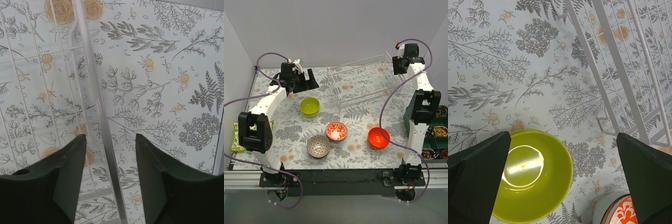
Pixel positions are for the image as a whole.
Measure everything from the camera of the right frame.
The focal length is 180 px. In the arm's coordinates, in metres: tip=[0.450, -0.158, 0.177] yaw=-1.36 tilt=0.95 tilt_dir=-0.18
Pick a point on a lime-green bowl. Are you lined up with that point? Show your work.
Lime-green bowl: at (533, 183)
Going straight down, the gripper lands at: (532, 127)
Gap right in the image ~ 0.017 m
Gap up in the image ~ -0.085 m
Image right, in the arm's axes = (cos(yaw), sin(yaw)) = (cos(-1.36), sin(-1.36)) = (0.209, -0.978)
Image up, in the arm's axes = (-sin(yaw), cos(yaw)) = (0.978, 0.209)
Move = gap right * image right + gap up * image up = 0.017 * (0.209, -0.978) + (-0.085) * (0.978, 0.209) = (-0.080, -0.034) m
Goal = tip + move = (0.450, -0.158) + (-0.080, -0.034) = (0.370, -0.192) m
Length of the move = sqrt((-0.080)**2 + (-0.034)**2) = 0.087 m
Lined up (within 0.02 m)? 0.087 >= 0.02, so no
